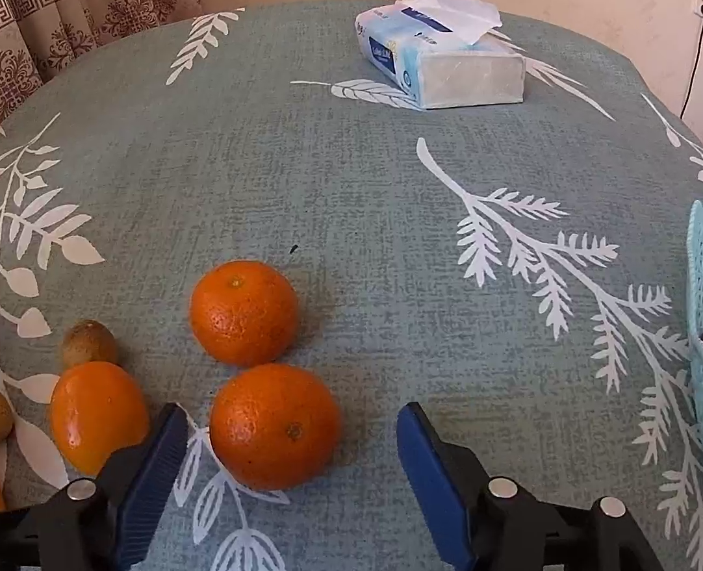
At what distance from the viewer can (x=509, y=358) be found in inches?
5.69

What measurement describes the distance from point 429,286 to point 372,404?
0.06m

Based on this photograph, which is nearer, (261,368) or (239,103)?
(261,368)

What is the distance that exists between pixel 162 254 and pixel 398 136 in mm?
153

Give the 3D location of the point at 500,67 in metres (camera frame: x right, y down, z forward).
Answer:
(0.111, -0.154, 0.241)

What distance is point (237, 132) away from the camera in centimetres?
24.3

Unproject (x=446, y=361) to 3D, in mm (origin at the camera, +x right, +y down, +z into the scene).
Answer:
(36, 28, 145)

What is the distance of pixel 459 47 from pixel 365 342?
0.685 ft

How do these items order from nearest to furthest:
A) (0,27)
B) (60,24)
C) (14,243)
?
1. (14,243)
2. (0,27)
3. (60,24)

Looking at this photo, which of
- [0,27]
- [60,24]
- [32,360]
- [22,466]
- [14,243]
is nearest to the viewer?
[22,466]

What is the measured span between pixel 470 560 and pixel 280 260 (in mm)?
144

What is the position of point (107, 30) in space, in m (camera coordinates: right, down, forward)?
(-0.446, -0.515, 0.555)

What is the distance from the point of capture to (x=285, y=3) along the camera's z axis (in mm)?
384

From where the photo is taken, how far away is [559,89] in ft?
0.95

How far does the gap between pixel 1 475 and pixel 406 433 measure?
169 mm

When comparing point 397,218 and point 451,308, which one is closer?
point 451,308

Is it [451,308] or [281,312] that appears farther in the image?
[451,308]

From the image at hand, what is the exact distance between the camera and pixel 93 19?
1.706 feet

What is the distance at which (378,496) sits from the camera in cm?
11.5

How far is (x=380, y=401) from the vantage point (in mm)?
137

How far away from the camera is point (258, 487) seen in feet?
0.34

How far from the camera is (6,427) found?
0.376 feet

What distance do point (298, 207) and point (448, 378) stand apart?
11.2 centimetres
